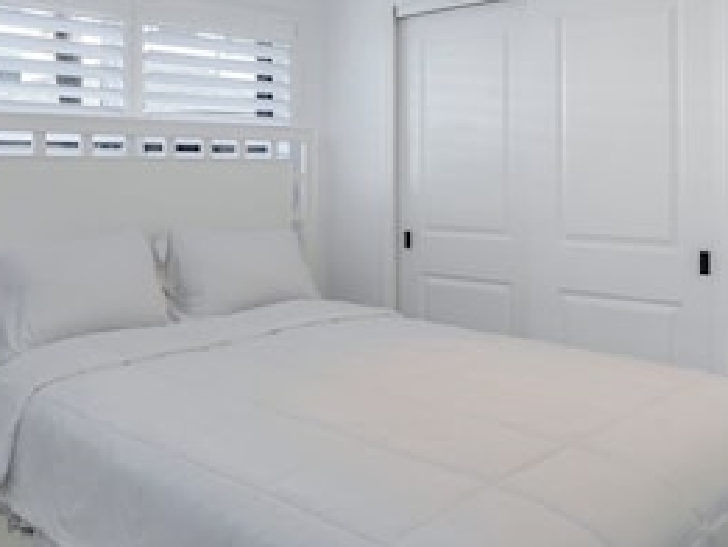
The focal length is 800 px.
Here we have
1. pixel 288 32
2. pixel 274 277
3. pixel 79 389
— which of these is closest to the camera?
pixel 79 389

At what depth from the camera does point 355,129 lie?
4.18 metres

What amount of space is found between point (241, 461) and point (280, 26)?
111 inches

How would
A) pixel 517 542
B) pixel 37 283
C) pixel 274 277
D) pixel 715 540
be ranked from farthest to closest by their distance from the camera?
1. pixel 274 277
2. pixel 37 283
3. pixel 715 540
4. pixel 517 542

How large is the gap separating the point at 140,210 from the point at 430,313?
157 centimetres

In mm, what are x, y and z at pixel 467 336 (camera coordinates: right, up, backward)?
(343, -200, -2801)

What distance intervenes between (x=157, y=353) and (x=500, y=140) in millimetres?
1943

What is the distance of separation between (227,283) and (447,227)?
4.16 feet

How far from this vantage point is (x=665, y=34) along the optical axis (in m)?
3.05

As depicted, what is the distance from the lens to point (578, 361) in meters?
2.46

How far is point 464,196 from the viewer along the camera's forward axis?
12.5 feet

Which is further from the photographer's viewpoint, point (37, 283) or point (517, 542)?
point (37, 283)

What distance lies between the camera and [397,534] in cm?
136

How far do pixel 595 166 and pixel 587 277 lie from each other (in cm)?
46

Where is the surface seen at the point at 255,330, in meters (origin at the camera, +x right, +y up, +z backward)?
(-0.38, -0.18, -2.77)

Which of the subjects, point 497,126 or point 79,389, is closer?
point 79,389

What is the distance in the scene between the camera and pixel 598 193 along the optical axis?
10.8 ft

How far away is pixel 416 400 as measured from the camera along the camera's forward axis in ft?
6.72

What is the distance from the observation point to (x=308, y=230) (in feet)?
12.4

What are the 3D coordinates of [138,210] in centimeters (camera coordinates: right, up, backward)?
(-90, 26, -312)

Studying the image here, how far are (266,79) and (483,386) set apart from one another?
2329 mm

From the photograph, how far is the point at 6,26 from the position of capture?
116 inches
